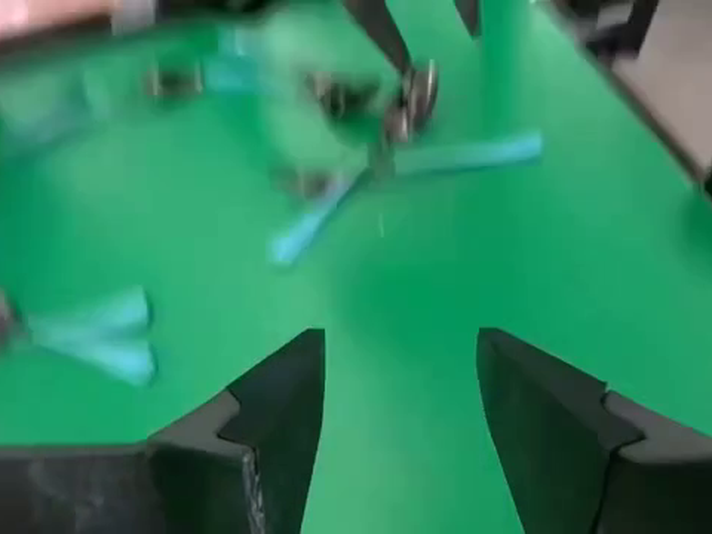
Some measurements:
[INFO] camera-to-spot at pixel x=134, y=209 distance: 15 inches
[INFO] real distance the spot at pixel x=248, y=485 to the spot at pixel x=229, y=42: 21 inches
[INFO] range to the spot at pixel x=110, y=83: 19 inches
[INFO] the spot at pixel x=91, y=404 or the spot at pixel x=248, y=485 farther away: the spot at pixel x=91, y=404
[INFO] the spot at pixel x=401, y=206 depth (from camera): 14 inches
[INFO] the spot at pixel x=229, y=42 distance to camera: 20 inches
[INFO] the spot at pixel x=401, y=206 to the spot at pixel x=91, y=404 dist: 9 inches
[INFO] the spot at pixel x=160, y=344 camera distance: 12 inches
